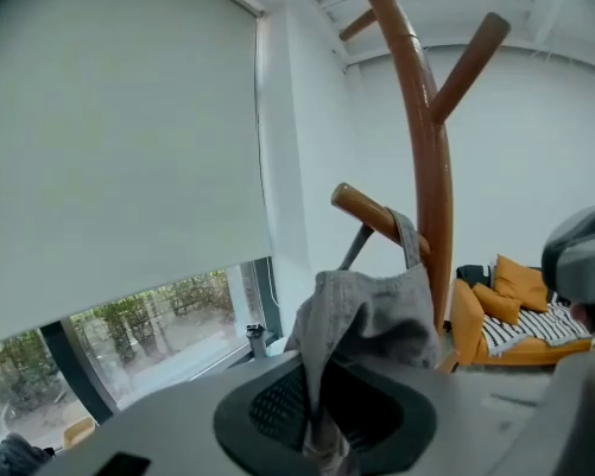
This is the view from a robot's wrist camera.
[request] How far back from the lens is pixel (470, 291)? No need to be exact. Reply in plain English.
[reply] Estimated at 109 cm.
[request] Say the depth of the coat stand near (435, 208). No need to be exact. Reply in plain English.
[reply] About 11 cm from the camera.
[request] Can you tell if pixel (474, 205) is more than 300 cm away from the camera? (Y/N)
[reply] N
